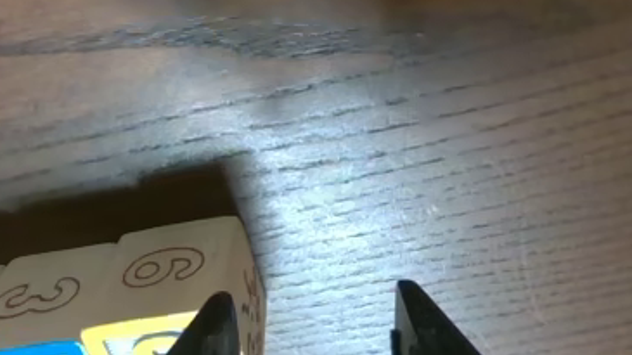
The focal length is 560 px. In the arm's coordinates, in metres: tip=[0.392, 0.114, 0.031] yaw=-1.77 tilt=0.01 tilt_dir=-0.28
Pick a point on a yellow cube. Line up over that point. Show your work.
Yellow cube: pixel (177, 298)
Going straight down, the gripper lands at: (301, 210)
Error right in the picture ~ -0.025 m
Error up in the picture ~ -0.005 m
Picture right, in the arm's axes = (cos(yaw), sin(yaw)) = (cos(-1.77), sin(-1.77)) = (-0.198, -0.980)
Picture up, in the arm's axes = (-sin(yaw), cos(yaw)) = (0.980, -0.198)
Move = error right * picture right + error up * picture up = -0.025 * (-0.198, -0.980) + (-0.005) * (0.980, -0.198) = (0.000, 0.025) m
Goal = tip + move = (0.392, 0.114) + (0.000, 0.025) = (0.392, 0.139) m
Length of the move = sqrt(0.000**2 + 0.025**2) = 0.025 m
Lined up before the move (within 0.02 m)? 0.025 >= 0.02, so no
